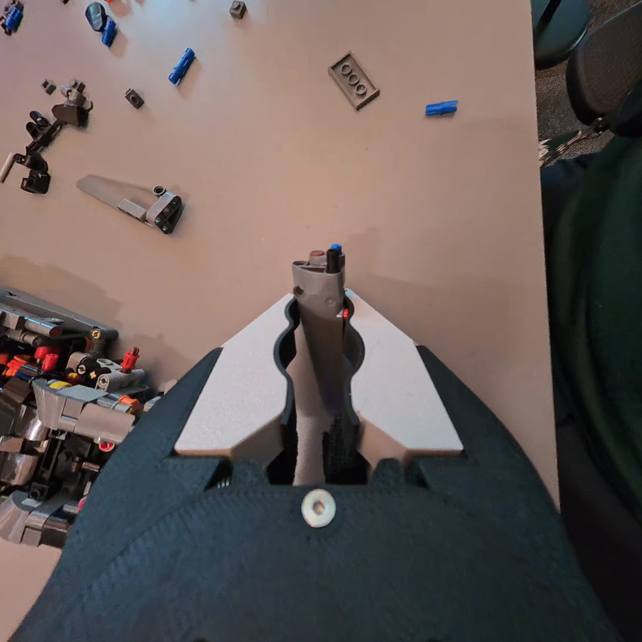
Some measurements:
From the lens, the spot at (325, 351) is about 12.5 cm away.
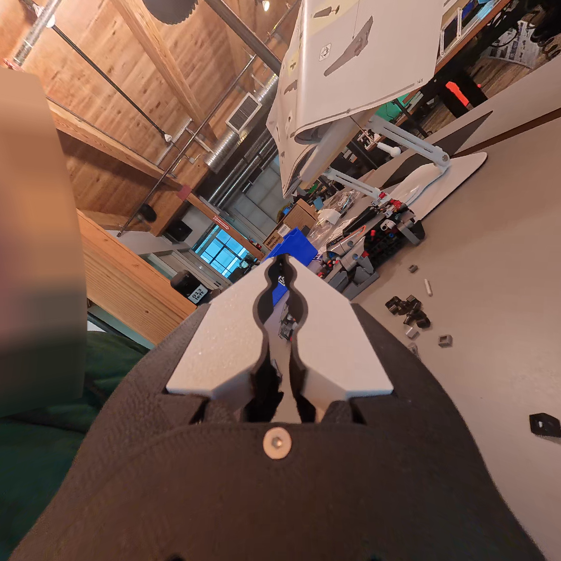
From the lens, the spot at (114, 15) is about 236.9 cm away.
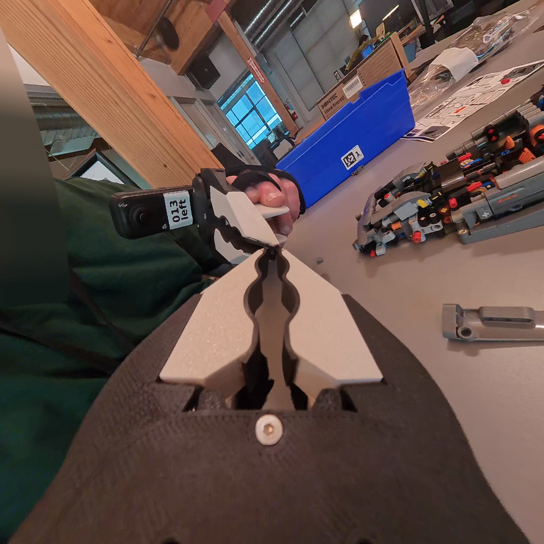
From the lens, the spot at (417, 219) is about 22.1 cm away.
